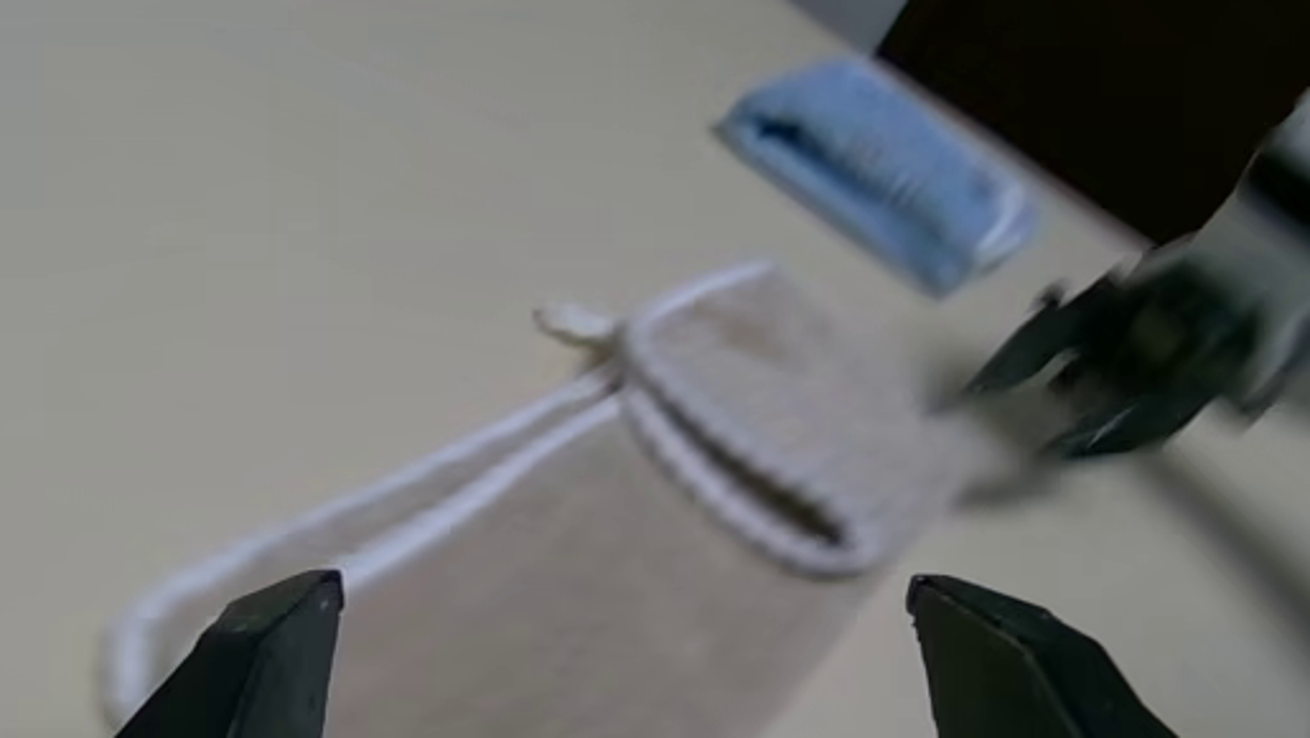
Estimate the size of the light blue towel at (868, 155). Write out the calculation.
Physical size ~ 16.5 cm
Edge pixels: (768, 82), (1006, 257)
Size in the image = sqrt((1006 - 768)**2 + (257 - 82)**2) = 295 px
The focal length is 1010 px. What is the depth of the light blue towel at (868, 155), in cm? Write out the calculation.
Depth = focal length * physical size / size in the image = 1010 * 16.5 / 295 = 56.5 cm
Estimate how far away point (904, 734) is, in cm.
33.6
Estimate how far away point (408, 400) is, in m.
0.34
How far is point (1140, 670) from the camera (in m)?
0.41
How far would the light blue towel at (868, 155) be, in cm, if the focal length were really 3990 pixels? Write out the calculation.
Depth = focal length * physical size / size in the image = 3990 * 16.5 / 295 = 223.2 cm
